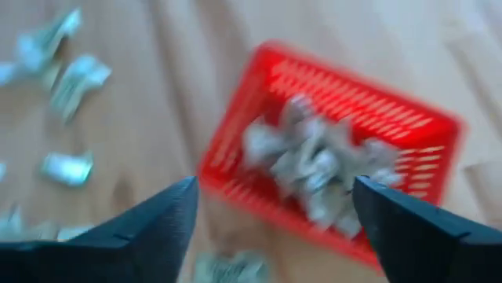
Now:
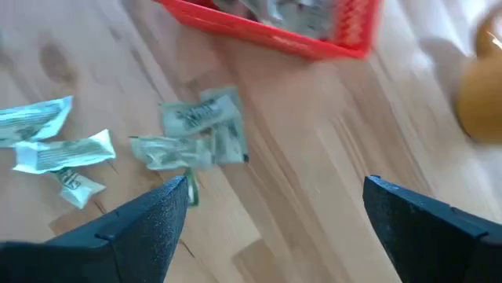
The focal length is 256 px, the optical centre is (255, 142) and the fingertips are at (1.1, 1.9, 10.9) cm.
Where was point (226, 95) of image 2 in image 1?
[257, 267]
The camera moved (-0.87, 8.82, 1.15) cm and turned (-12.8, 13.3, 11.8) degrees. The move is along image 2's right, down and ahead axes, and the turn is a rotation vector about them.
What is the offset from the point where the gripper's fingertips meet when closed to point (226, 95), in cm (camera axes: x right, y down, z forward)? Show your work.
Match in image 1: (257, 267)
Lens distortion: small
Corrected for the turn = (257, 267) rotated by (12.8, -13.3, -11.8) degrees = (218, 207)
Parallax in y = 207 − 95 = 112 px
Pixels from centre = 207 − 142 = 65 px
Depth = (focal length × move down − pixels from centre × move ahead) ÷ parallax = (256 × 8.82 − 65 × 1.15) ÷ 112 = (2257.92 − 74.75) ÷ 112 = 2183.17 ÷ 112 = 19.5 cm
Right of the camera = (x − centre x) × depth ÷ focal length = (226 − 255) × 19.5 ÷ 256 = -2.2 cm
Down from the camera = (y − centre y) × depth ÷ focal length = (95 − 142) × 19.5 ÷ 256 = -3.6 cm
From the fingertips = (right, down, depth) − fingertips = (-2.2, -3.6, 19.5) − (1.1, 1.9, 10.9) = (-3.3, -5.5, 8.6) cm
Between the fingers? no
